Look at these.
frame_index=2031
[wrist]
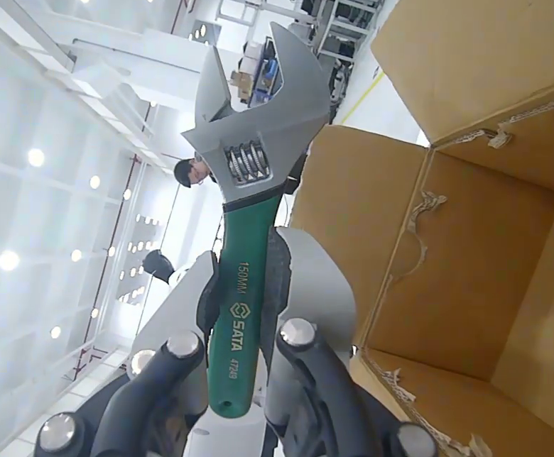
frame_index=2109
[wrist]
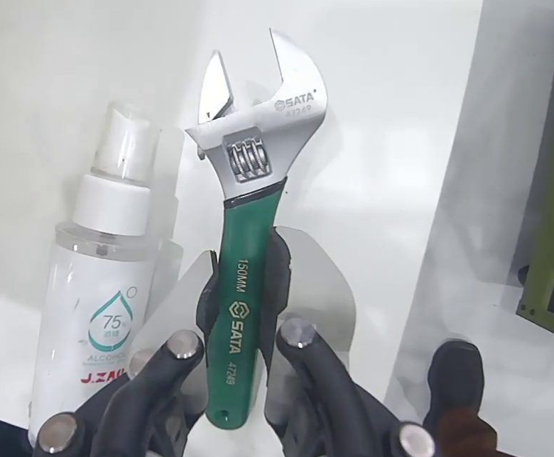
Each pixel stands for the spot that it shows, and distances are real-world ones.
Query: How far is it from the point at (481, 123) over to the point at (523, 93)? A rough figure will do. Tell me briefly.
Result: approx 0.1 m
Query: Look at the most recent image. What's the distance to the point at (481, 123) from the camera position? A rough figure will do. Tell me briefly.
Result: Roughly 0.7 m.
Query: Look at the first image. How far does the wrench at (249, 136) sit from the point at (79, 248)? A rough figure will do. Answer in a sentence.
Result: It comes to 6.4 m.
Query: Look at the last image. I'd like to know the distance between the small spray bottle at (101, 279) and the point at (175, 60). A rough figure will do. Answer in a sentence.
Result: My estimate is 0.1 m.
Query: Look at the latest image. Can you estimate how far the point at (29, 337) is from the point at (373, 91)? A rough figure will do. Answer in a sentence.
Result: They're about 0.2 m apart.
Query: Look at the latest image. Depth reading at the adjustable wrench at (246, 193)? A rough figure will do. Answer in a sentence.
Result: It's about 0.1 m away.
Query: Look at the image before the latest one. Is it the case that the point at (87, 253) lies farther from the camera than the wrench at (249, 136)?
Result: yes
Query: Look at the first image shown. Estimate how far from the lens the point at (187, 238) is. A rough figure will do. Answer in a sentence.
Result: I'd say 6.8 m.
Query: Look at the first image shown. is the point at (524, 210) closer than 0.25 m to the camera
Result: no
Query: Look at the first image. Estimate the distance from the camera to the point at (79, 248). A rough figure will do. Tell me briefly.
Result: Roughly 5.5 m.
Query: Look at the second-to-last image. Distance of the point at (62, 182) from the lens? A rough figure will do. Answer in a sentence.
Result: I'd estimate 4.8 m.
